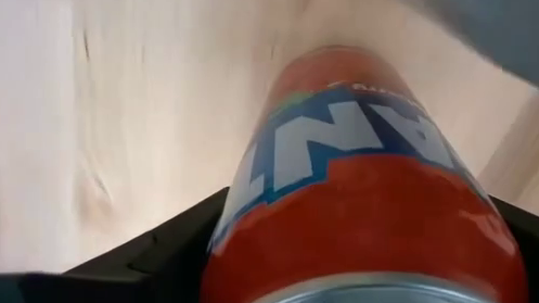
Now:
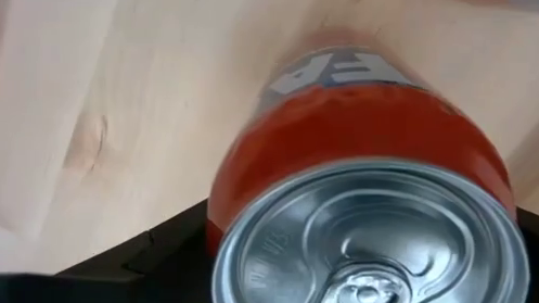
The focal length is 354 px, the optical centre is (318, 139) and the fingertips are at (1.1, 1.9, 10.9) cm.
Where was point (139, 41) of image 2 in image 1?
[105, 106]
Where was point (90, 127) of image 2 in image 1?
[89, 190]
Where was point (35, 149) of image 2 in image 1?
[48, 216]
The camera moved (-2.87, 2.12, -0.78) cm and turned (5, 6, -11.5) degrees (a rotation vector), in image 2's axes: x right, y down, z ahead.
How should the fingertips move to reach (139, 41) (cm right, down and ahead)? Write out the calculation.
Match in image 1: (105, 106)
Lens distortion: small
With the camera's turn undone = (105, 106) rotated by (-5, -6, 11.5) degrees = (62, 87)
Shift in x = 62 - 139 = -77 px
Pixels from centre = 62 - 318 = -256 px
Depth = (focal length * move right - pixels from centre * move ahead) / shift = (354 * (-2.87) - (-256) * (-0.78)) / (-77) = (-1015.98 - 199.68) / (-77) = -1215.66 / (-77) = 15.8 cm
Right of the camera = (x - centre x) * depth / focal length = (139 - 318) * 15.8 / 354 = -8.0 cm
Down from the camera = (y - centre y) * depth / focal length = (41 - 139) * 15.8 / 354 = -4.4 cm
From the fingertips = (right, down, depth) - fingertips = (-8.0, -4.4, 15.8) - (1.1, 1.9, 10.9) = (-9.1, -6.3, 4.9) cm
Would the fingertips close on that exact spot? no
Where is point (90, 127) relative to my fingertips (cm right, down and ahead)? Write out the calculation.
Match in image 1: (89, 190)
Lens distortion: small
With the camera's turn undone = (89, 190) rotated by (-5, -6, 11.5) degrees = (20, 172)
Shift in x = 20 - 90 = -70 px
Pixels from centre = 20 - 318 = -298 px
Depth = (focal length * move right - pixels from centre * move ahead) / shift = (354 * (-2.87) - (-298) * (-0.78)) / (-70) = (-1015.98 - 232.44) / (-70) = -1248.42 / (-70) = 17.8 cm
Right of the camera = (x - centre x) * depth / focal length = (90 - 318) * 17.8 / 354 = -11.5 cm
Down from the camera = (y - centre y) * depth / focal length = (127 - 139) * 17.8 / 354 = -0.6 cm
From the fingertips = (right, down, depth) - fingertips = (-11.5, -0.6, 17.8) - (1.1, 1.9, 10.9) = (-12.6, -2.5, 6.9) cm
Would the fingertips close on that exact spot? no
